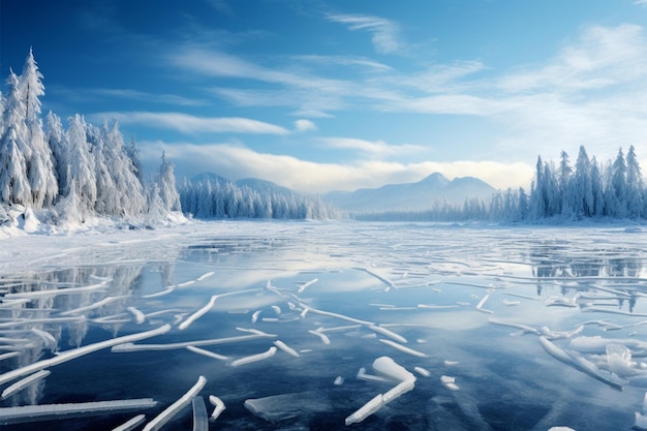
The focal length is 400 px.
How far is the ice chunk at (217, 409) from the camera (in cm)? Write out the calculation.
Opposite edges: (211, 394), (213, 420)
Real size ≈ 23.7 cm
Apparent size = √((213 - 211)² + (420 - 394)²) = 26 px
Distance = focal length × real size / apparent size = 400 × 23.7 / 26 = 364.6 cm
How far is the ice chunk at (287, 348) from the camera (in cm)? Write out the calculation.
Opposite edges: (274, 341), (298, 356)
Real size ≈ 38.2 cm
Apparent size = √((298 - 274)² + (356 - 341)²) = 28 px
Distance = focal length × real size / apparent size = 400 × 38.2 / 28 = 545.7 cm
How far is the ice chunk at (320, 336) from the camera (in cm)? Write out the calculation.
Opposite edges: (310, 330), (330, 344)
Real size ≈ 35.3 cm
Apparent size = √((330 - 310)² + (344 - 330)²) = 24 px
Distance = focal length × real size / apparent size = 400 × 35.3 / 24 = 588.3 cm
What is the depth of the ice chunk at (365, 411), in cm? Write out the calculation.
Opposite edges: (345, 425), (383, 397)
Real size ≈ 42.3 cm
Apparent size = √((383 - 345)² + (425 - 397)²) = 47 px
Distance = focal length × real size / apparent size = 400 × 42.3 / 47 = 360.0 cm
